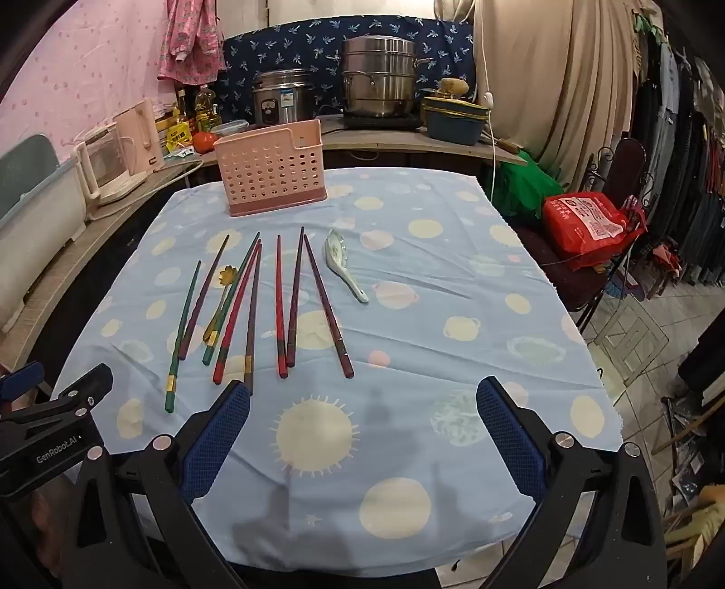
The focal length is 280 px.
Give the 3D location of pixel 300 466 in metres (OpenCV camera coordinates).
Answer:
(-0.048, 0.122, 0.183)

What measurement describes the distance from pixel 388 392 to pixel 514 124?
133.3 centimetres

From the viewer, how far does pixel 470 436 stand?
0.651 feet

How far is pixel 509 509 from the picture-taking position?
0.493 feet

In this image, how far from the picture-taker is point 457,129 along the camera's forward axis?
0.73m

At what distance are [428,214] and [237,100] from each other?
1.28 meters

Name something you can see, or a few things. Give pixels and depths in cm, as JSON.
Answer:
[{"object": "red bag", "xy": [584, 222], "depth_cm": 74.7}]

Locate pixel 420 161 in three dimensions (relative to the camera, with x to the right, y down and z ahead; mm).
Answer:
(189, -482, 847)

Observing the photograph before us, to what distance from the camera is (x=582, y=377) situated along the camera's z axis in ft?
0.74

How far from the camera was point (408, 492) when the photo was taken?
6.67 inches

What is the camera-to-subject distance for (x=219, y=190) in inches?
22.32

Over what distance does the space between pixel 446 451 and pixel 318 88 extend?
143.4 centimetres

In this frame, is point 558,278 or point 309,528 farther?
point 558,278

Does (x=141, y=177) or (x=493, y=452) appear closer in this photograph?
(x=493, y=452)

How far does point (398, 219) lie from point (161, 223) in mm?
504

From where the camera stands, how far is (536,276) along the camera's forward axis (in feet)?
1.11

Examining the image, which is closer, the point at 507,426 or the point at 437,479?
the point at 507,426

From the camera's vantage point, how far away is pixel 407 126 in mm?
851
